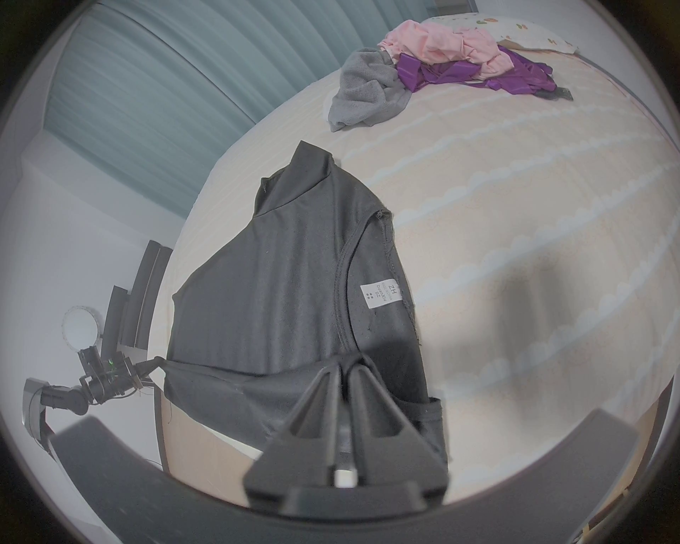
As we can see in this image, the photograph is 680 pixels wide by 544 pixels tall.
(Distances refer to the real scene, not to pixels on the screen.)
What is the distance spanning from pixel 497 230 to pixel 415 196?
0.087 m

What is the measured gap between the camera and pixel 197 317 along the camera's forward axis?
0.307 meters

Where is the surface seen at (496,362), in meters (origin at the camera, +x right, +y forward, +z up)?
(0.112, 0.098, -0.064)

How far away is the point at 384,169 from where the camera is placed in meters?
0.212

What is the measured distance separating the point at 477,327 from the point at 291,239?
0.224 metres

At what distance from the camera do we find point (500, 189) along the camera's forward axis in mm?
132

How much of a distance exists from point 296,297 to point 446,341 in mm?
151

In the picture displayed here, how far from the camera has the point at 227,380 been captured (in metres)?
0.198

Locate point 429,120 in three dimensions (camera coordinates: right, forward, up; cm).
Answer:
(13.3, 20.7, 22.5)

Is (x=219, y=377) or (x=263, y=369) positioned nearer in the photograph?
(x=263, y=369)

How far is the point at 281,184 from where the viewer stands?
0.276 meters

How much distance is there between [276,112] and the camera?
0.773 meters

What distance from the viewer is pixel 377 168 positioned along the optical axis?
0.716 ft

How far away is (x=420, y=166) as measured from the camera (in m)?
0.186

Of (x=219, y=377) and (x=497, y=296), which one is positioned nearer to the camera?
(x=497, y=296)

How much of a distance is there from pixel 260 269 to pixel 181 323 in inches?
12.44

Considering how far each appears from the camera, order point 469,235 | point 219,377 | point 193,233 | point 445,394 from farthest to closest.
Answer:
point 193,233 → point 219,377 → point 469,235 → point 445,394

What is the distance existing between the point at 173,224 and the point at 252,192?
8.294 ft

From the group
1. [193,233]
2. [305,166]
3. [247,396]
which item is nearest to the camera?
[247,396]

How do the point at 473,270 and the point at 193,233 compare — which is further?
the point at 193,233

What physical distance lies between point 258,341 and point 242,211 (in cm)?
31.7

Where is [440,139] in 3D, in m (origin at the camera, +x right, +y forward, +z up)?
(0.129, 0.185, 0.171)

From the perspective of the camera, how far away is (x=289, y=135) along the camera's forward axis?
1.453 feet
